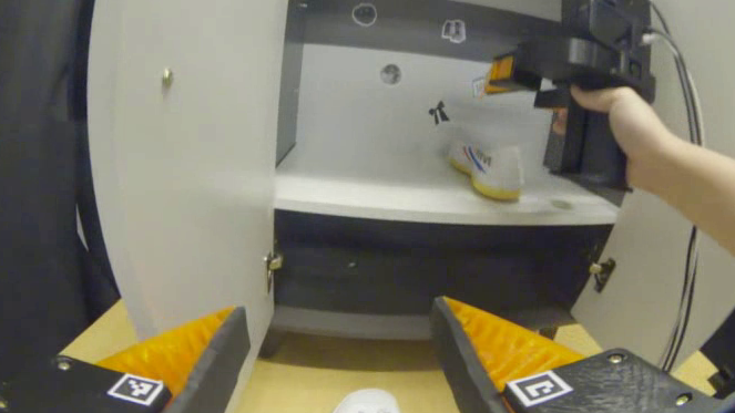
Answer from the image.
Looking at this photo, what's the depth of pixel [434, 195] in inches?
18.2 inches
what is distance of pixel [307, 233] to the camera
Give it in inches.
25.5 inches
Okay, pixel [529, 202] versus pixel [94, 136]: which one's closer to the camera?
pixel [94, 136]
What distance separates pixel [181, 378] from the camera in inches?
3.6 inches
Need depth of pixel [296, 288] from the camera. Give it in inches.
20.6 inches
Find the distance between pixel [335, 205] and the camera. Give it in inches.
16.2 inches
